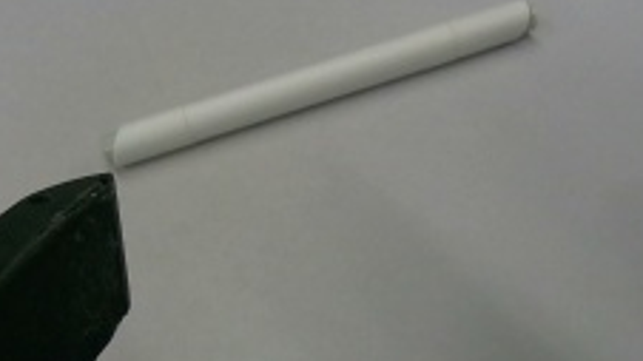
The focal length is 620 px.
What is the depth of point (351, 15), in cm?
22.9
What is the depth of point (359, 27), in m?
0.225
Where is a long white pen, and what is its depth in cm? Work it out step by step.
Position in the image: (490, 29)
Opposite edges: (108, 150), (530, 15)
Size in pixels = sqrt((530 - 108)^2 + (150 - 15)^2) = 443 px
Actual size ≈ 14.4 cm
Distance from the camera = focal length * actual size / size in pixels = 620 * 14.4 / 443 = 20.2 cm
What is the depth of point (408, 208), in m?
0.178
